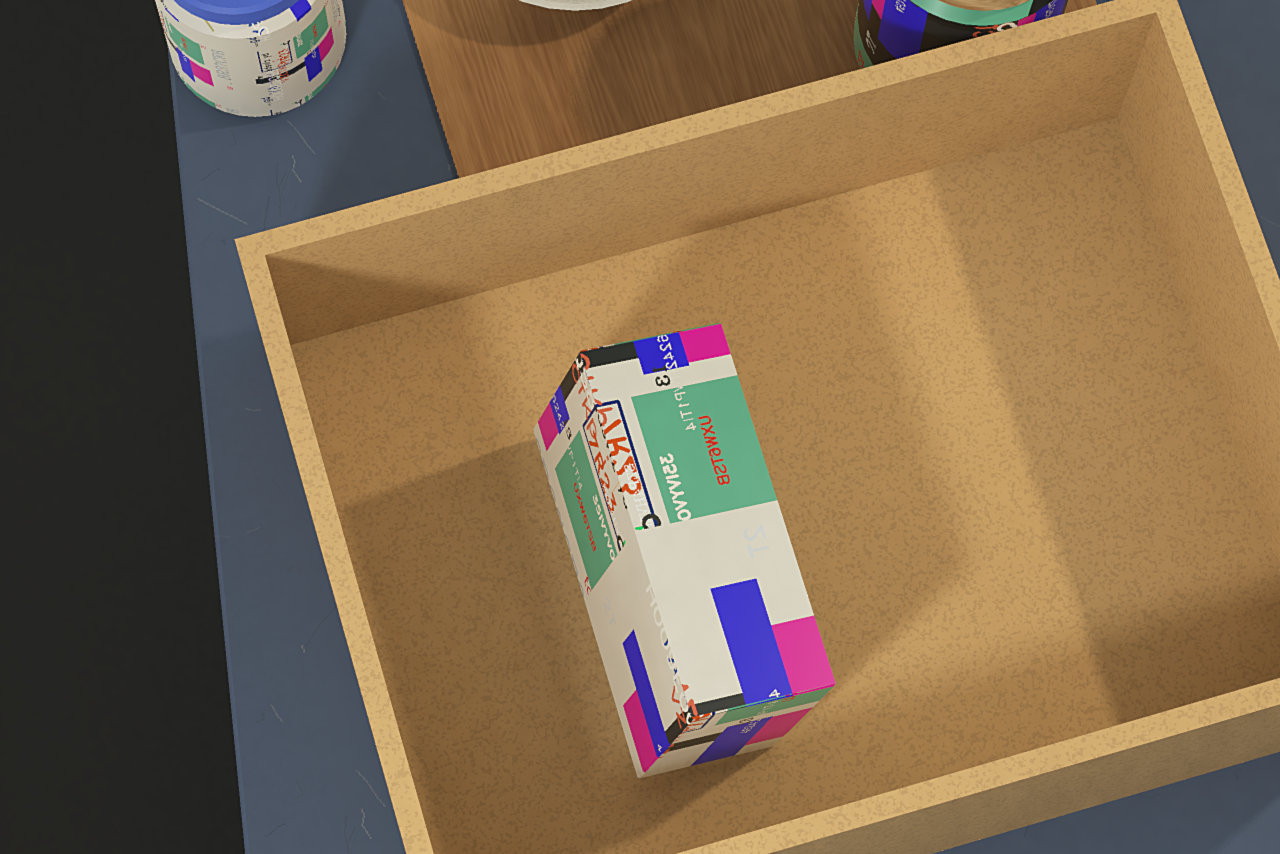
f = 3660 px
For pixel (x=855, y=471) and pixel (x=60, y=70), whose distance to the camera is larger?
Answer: Pixel (x=60, y=70)
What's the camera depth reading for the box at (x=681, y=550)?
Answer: Around 1.46m
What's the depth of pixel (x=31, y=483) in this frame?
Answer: Around 2.28m
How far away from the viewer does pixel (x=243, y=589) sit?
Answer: Around 1.56m
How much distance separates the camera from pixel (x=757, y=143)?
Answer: Around 1.52m
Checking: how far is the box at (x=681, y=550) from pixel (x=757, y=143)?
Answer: Around 0.18m
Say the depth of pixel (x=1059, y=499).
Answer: Around 1.57m
